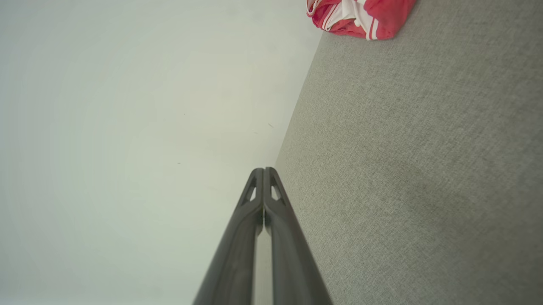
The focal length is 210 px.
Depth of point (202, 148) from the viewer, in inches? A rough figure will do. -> Around 22 inches.
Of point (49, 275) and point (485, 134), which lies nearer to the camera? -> Point (485, 134).
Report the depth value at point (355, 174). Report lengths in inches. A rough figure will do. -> Around 8 inches.
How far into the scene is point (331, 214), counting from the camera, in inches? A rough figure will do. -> Around 9 inches.
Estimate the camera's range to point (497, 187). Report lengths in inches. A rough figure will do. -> Around 4 inches.
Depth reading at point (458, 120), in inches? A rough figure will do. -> Around 5 inches.
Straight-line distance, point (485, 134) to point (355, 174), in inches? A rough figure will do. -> Around 4 inches.
